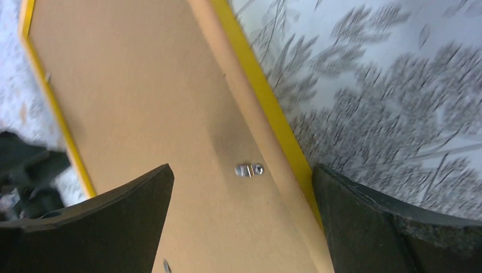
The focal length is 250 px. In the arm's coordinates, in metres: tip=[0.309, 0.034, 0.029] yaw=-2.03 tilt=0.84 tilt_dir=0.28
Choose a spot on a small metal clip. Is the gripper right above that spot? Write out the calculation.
Small metal clip: at (246, 170)
Spot straight below the gripper: (261, 159)
Offset right in the picture ≈ -0.011 m
Offset up in the picture ≈ -0.011 m
Picture right, in the arm's axes = (cos(yaw), sin(yaw)) = (cos(-2.03), sin(-2.03)) = (-0.443, -0.896)
Picture up, in the arm's axes = (-sin(yaw), cos(yaw)) = (0.896, -0.443)
Move = offset right × picture right + offset up × picture up = -0.011 × (-0.443, -0.896) + (-0.011) × (0.896, -0.443) = (-0.005, 0.015) m
Goal = tip + move = (0.309, 0.034) + (-0.005, 0.015) = (0.304, 0.049) m
Distance to move = √((-0.005)² + 0.015²) = 0.016 m
Lined up (within 0.02 m)? 0.016 < 0.02, so yes
